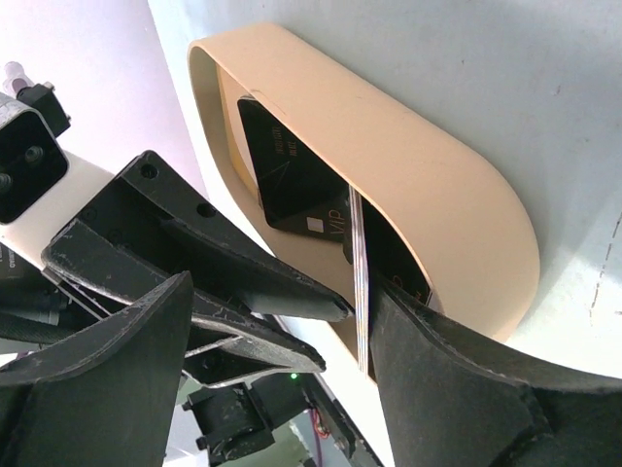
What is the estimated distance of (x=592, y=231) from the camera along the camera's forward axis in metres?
0.112

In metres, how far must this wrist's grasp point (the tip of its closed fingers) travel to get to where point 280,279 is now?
0.029

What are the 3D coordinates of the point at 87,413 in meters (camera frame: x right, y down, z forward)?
(-0.036, 0.029, 0.065)

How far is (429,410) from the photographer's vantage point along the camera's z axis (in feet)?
0.290

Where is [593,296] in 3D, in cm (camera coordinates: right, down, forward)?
(7.8, 1.7, 12.1)

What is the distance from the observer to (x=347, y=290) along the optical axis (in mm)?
209

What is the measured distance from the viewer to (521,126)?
0.383ft

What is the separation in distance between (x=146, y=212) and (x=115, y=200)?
0.015 m

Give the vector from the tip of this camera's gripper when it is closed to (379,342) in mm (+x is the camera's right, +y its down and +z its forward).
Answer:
(33, 17, -18)

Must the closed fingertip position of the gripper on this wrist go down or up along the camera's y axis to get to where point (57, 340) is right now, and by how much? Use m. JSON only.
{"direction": "down", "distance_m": 0.048}

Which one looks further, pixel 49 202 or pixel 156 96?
pixel 156 96

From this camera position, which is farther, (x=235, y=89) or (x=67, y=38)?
(x=67, y=38)

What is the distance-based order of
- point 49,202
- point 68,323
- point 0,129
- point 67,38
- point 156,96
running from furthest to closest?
point 156,96 → point 67,38 → point 68,323 → point 49,202 → point 0,129

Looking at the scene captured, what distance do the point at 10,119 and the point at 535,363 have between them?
0.632ft

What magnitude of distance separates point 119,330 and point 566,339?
0.432ft

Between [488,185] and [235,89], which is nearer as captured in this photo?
[488,185]

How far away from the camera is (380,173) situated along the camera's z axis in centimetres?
12.0

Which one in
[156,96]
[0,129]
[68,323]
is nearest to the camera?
[0,129]

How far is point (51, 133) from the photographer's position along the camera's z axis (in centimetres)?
17.8

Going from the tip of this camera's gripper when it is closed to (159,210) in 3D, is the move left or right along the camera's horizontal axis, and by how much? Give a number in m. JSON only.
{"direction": "left", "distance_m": 0.058}

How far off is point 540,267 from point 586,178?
0.035 metres

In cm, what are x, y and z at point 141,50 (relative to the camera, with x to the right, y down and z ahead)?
(-20.0, -21.5, 47.7)

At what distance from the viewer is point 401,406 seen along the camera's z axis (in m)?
0.107

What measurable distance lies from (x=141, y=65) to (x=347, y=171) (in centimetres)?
46.4

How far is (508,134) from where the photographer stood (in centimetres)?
12.1

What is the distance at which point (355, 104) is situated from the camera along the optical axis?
0.144m

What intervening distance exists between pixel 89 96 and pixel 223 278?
401 millimetres
